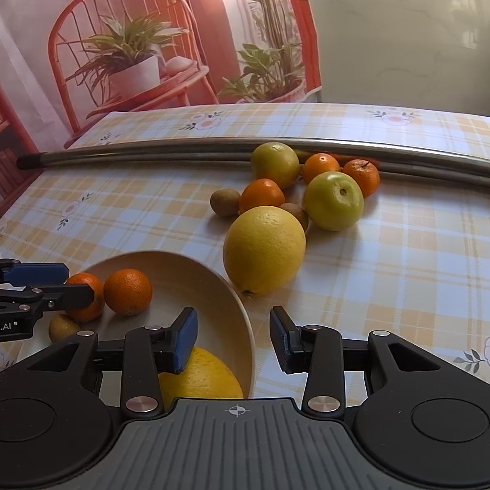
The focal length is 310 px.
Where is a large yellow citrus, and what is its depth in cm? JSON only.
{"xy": [264, 250], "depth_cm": 19.3}
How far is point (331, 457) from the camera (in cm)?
4.2
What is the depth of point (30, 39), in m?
0.48
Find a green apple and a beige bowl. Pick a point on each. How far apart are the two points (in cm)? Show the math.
Green apple: pixel (335, 200), depth: about 21.7 cm
Beige bowl: pixel (244, 316), depth: about 18.3 cm
Offset in the image plane: about 10.1 cm
Depth offset = 21.7 - 18.3 = 3.4 cm
Straight-line distance = sqrt(offset in the image plane^2 + depth offset^2) = sqrt(10.1^2 + 3.4^2) = 10.7 cm
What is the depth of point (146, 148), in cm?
38.6
